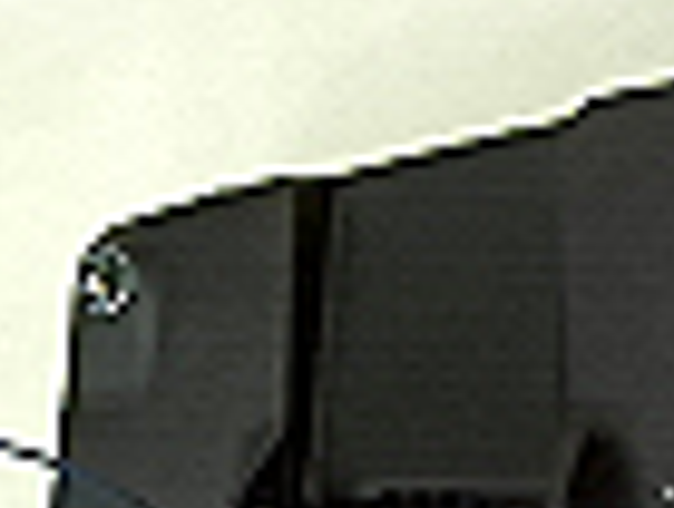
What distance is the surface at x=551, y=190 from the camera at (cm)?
56.2 centimetres
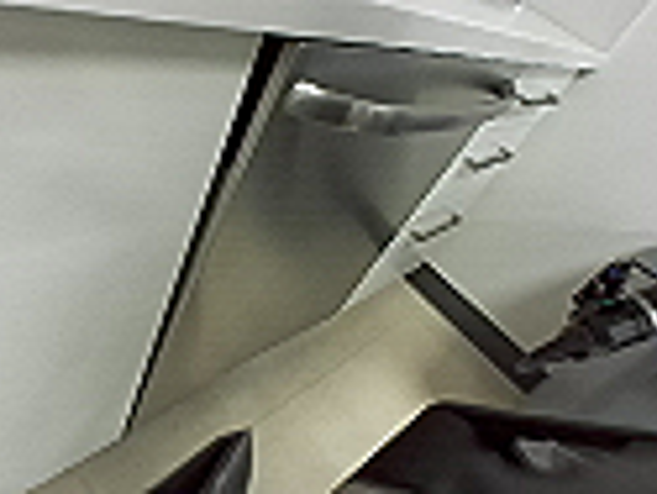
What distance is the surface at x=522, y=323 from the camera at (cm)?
145.4 centimetres
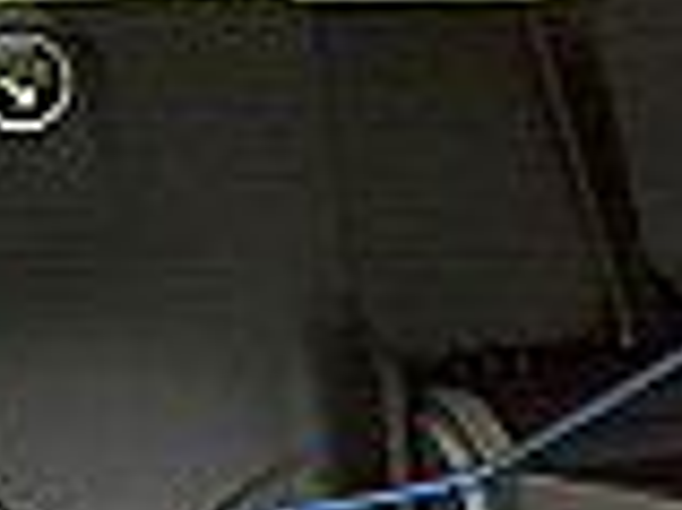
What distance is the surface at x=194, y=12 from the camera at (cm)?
44.6 centimetres
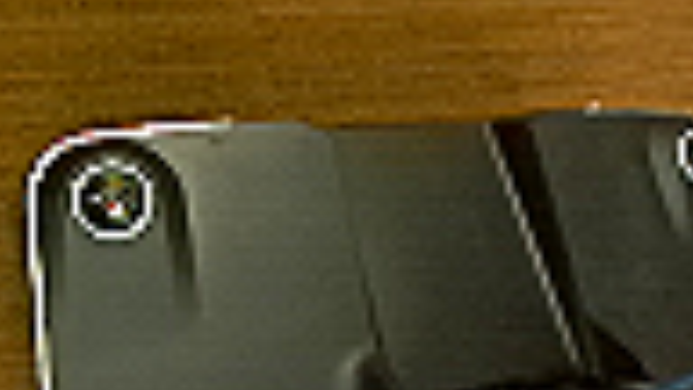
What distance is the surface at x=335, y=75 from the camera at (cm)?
70.2 centimetres
